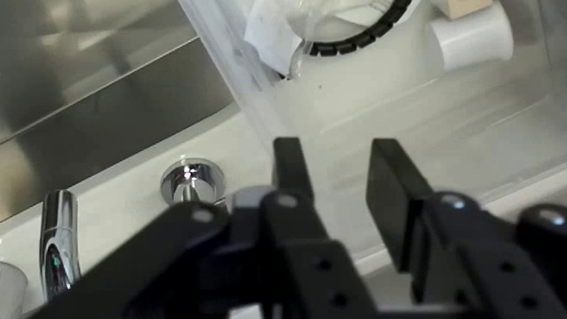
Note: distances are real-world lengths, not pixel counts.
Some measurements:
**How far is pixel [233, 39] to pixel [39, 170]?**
39.9 cm

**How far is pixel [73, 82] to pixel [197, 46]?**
13.5 cm

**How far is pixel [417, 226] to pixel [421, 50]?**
33.3 cm

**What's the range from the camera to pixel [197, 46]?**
59.7 cm

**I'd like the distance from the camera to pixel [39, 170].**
63.4 cm

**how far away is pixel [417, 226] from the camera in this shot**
13.5 cm

